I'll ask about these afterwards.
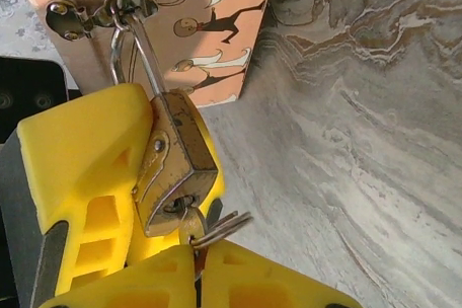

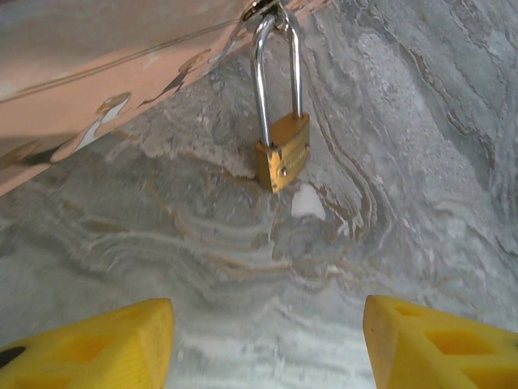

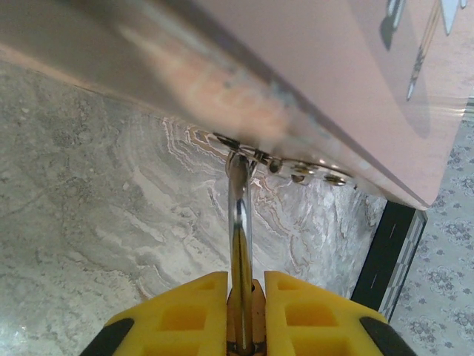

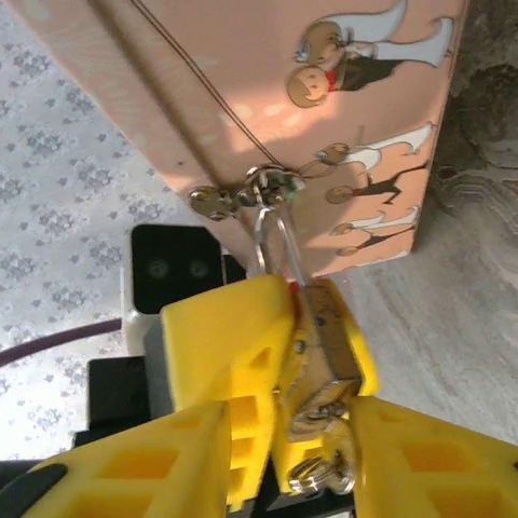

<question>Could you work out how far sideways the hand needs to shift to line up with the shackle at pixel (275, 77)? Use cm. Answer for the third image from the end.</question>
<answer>right 0.4cm</answer>
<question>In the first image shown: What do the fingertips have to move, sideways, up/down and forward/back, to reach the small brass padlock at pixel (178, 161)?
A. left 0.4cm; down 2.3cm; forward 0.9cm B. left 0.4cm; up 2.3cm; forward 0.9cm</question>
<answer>B. left 0.4cm; up 2.3cm; forward 0.9cm</answer>
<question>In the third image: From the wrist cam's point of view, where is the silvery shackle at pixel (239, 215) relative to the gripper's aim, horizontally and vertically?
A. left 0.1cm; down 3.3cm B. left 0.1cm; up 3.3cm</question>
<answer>B. left 0.1cm; up 3.3cm</answer>
